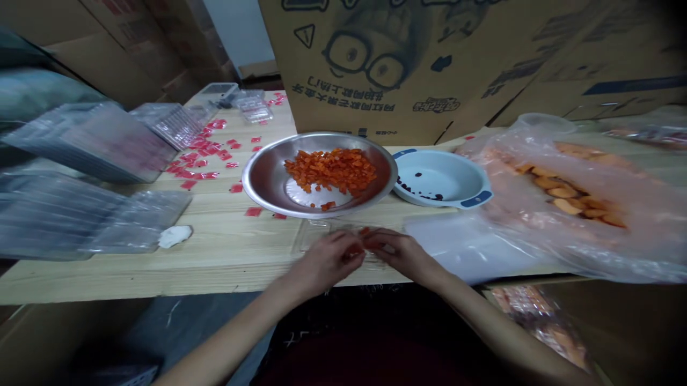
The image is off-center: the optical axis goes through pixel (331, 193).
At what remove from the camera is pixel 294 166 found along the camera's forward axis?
0.521 m

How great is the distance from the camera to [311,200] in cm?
46.7

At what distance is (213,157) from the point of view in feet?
1.990

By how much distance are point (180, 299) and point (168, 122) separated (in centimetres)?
115.6

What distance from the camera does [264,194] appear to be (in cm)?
40.8

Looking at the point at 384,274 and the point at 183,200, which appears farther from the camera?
the point at 183,200

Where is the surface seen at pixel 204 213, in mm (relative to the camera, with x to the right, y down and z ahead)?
(-344, 71, 460)

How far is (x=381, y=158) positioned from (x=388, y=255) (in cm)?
30.5

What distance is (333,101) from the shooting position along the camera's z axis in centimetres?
44.6

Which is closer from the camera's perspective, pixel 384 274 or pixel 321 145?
pixel 384 274

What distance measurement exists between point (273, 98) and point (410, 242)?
1.082m

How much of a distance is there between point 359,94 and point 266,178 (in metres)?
0.366

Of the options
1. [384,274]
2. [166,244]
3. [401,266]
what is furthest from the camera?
[166,244]

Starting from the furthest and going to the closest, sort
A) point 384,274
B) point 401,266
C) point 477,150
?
1. point 477,150
2. point 384,274
3. point 401,266

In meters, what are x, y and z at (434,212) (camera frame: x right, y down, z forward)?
(0.261, 0.062, 0.429)

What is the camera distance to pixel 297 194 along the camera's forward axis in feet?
1.578

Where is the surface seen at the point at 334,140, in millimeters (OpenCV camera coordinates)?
(8, -209, 497)

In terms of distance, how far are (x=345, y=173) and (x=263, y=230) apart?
0.293 metres

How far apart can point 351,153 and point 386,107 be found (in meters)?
0.180

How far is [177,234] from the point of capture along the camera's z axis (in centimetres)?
39.9

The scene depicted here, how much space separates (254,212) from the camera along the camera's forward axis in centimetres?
44.7

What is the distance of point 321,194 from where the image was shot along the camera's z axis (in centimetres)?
47.9
